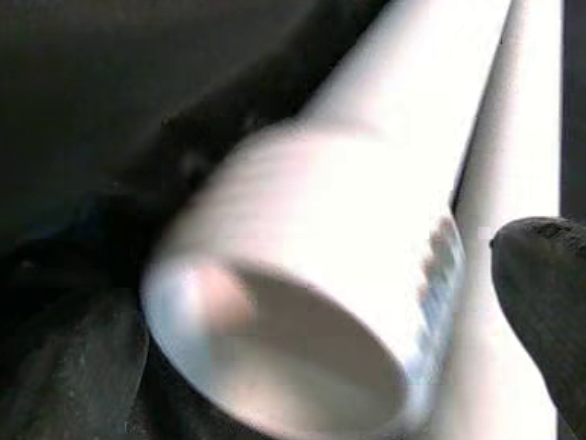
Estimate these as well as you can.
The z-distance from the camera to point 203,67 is 0.121m.
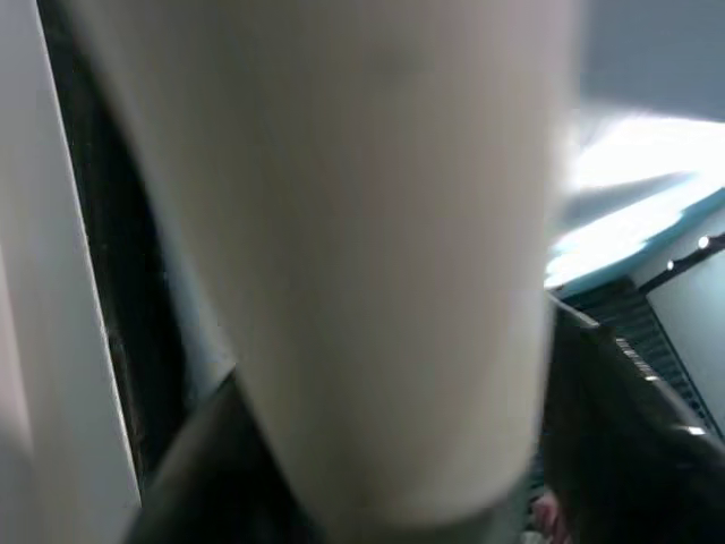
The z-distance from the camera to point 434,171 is 0.062m.
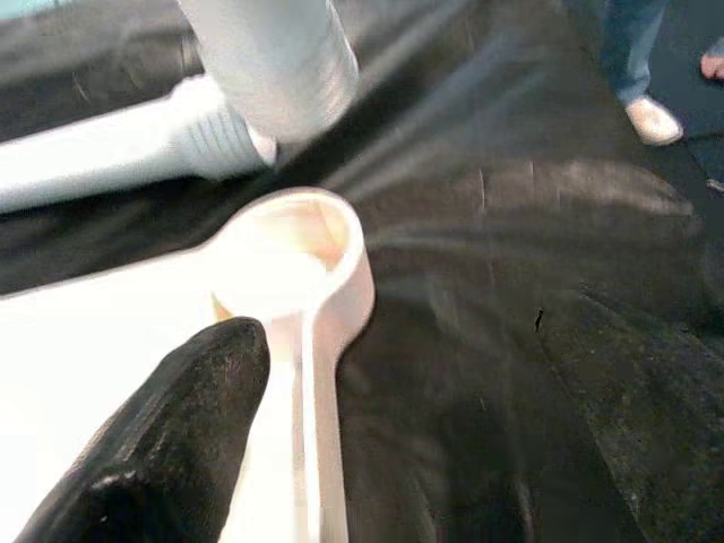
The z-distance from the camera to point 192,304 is 0.165m.
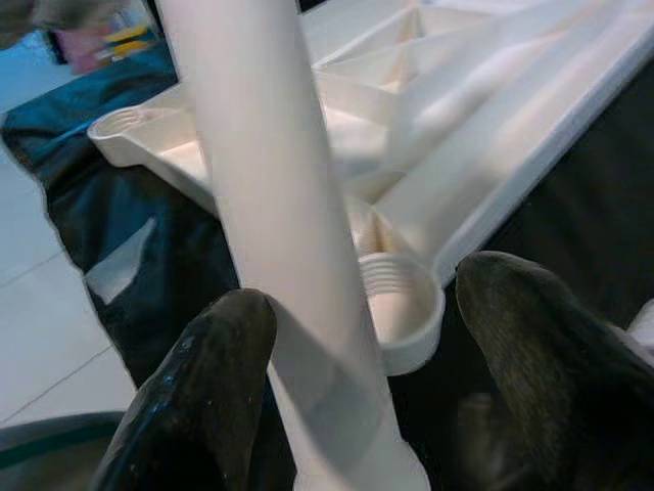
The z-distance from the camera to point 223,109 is 0.090m.
